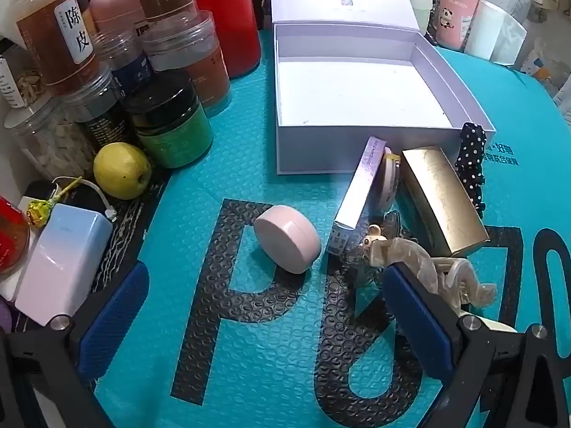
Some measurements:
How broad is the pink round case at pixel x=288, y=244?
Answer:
Something like 4.7 centimetres.
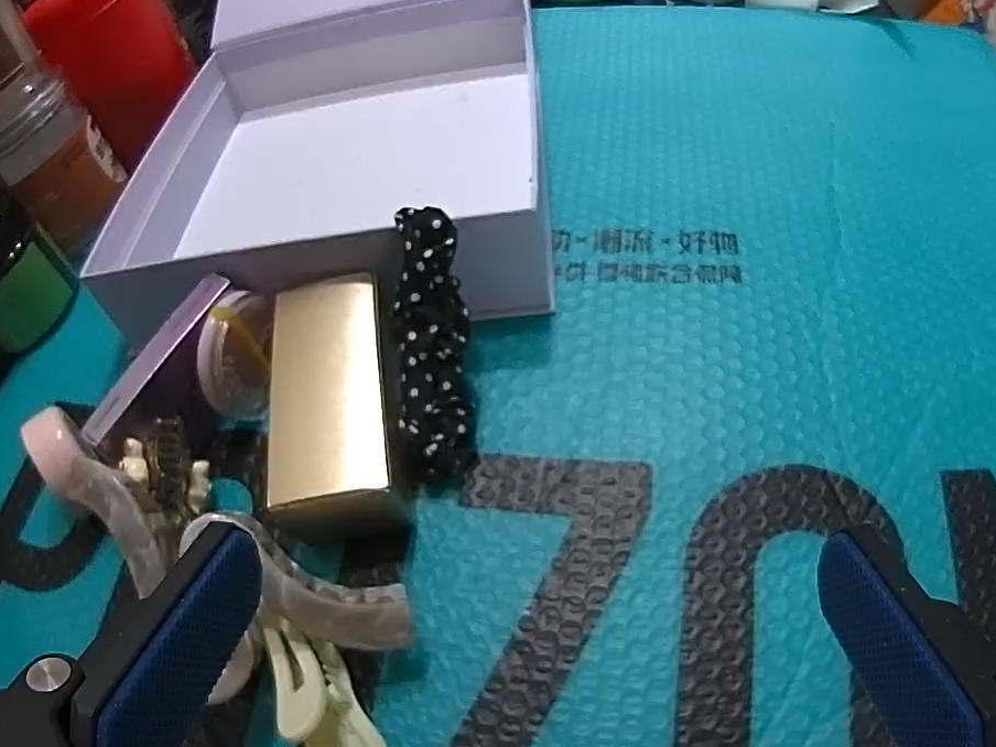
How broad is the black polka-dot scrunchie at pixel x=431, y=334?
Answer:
Something like 2.6 centimetres.
